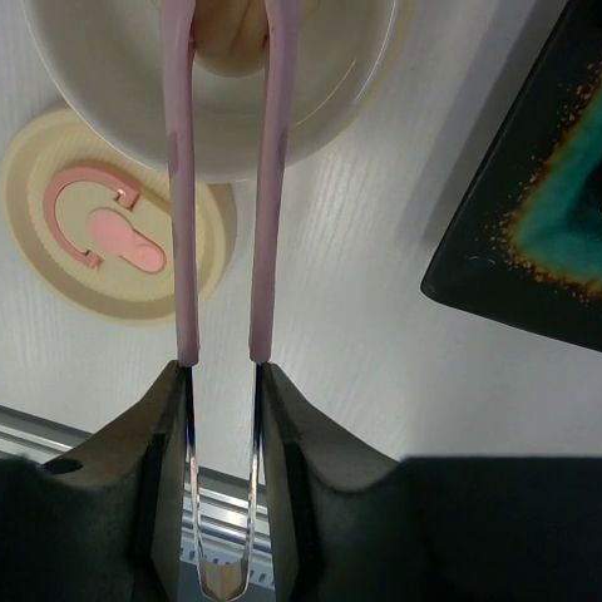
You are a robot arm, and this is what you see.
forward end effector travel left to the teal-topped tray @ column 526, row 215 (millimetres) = 65
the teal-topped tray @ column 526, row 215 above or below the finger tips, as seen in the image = above
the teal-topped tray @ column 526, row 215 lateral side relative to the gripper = right
